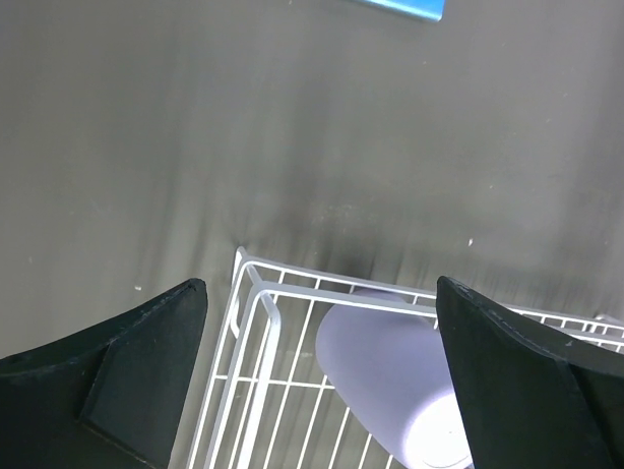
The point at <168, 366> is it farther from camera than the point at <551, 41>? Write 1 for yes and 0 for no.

0

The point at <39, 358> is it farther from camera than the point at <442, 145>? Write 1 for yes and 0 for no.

0

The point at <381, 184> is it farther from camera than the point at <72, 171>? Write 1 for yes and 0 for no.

1

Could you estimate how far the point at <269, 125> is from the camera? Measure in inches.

11.3

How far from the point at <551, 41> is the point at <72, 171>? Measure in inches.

15.4

